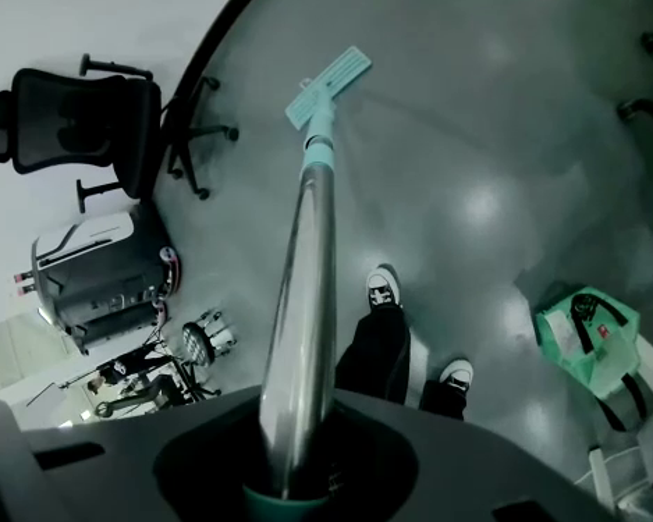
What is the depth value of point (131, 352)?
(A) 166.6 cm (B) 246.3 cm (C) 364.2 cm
A
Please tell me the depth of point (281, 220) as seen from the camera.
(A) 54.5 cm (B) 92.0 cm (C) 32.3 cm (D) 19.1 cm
B
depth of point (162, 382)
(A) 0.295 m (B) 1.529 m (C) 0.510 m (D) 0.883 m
B
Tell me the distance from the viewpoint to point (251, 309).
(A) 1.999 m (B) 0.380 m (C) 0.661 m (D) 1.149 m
D
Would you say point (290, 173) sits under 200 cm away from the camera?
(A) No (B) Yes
B
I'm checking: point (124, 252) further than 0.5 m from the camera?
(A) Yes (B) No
A
